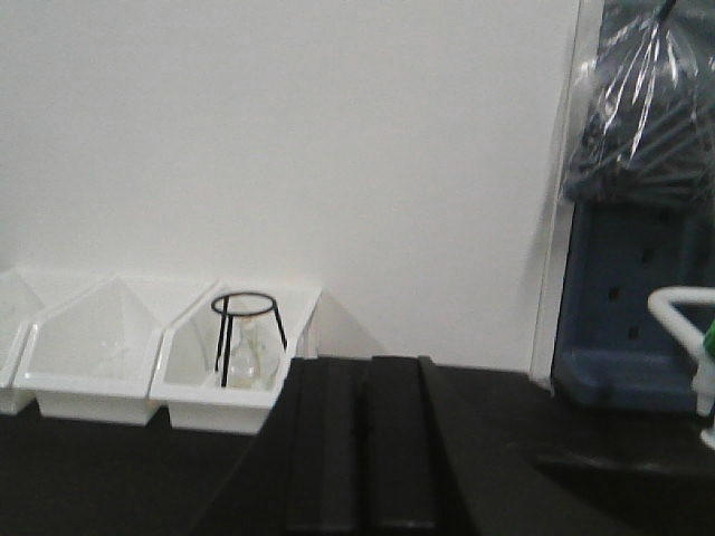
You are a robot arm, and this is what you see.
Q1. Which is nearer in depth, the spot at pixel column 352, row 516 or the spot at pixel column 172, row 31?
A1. Going with the spot at pixel column 352, row 516.

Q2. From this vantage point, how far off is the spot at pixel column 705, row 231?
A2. 71.1 centimeters.

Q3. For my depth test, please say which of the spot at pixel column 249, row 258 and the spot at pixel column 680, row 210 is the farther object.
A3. Farther: the spot at pixel column 249, row 258

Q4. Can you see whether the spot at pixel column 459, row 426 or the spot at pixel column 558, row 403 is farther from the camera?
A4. The spot at pixel column 558, row 403 sits farther back.

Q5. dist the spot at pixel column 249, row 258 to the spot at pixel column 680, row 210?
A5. About 56.3 centimeters, straight-line.

